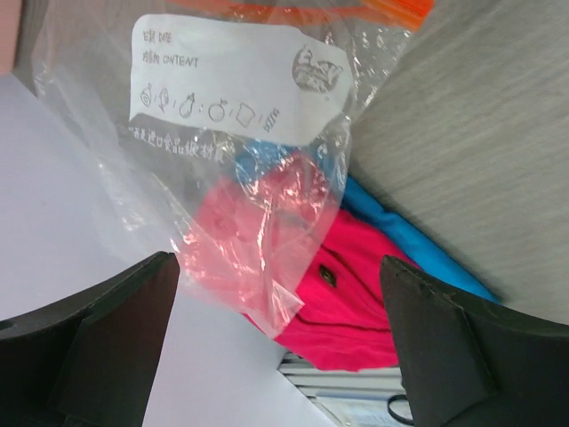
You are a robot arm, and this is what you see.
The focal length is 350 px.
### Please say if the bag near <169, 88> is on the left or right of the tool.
Confirmed: left.

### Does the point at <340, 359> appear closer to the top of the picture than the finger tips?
No.

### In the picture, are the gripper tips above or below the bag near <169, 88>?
In the picture, the gripper tips are below the bag near <169, 88>.

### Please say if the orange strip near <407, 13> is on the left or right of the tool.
Confirmed: right.

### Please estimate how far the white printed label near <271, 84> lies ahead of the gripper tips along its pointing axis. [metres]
Approximately 0.070 metres.

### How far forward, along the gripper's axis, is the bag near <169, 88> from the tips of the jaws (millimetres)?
89 millimetres along the approach axis.

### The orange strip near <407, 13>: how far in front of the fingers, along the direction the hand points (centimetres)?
Looks like 6.5 centimetres.

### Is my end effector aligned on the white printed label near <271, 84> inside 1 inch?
no

